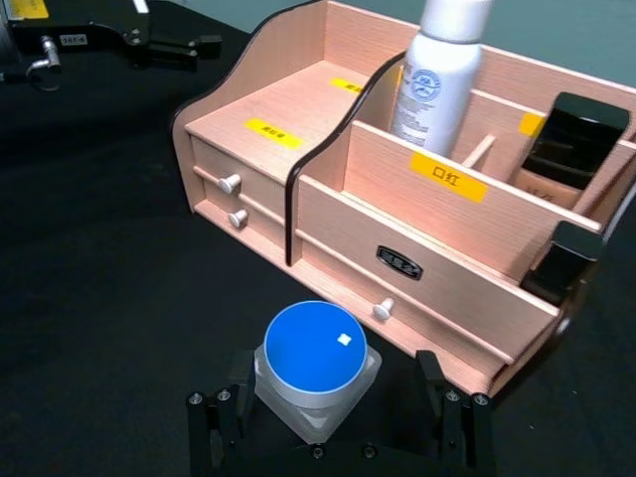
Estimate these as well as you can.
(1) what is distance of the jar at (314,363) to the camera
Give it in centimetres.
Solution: 19.9 cm.
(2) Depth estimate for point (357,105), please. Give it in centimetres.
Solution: 26.9 cm.
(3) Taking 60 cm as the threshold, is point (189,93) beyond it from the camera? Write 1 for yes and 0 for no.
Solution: 0
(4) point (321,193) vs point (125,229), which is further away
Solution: Point (125,229).
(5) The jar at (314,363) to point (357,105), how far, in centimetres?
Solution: 17.1 cm.
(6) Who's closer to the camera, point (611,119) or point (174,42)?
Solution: Point (611,119).
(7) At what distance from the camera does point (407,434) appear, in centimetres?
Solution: 23.4 cm.
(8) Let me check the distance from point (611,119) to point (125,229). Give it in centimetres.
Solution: 34.2 cm.
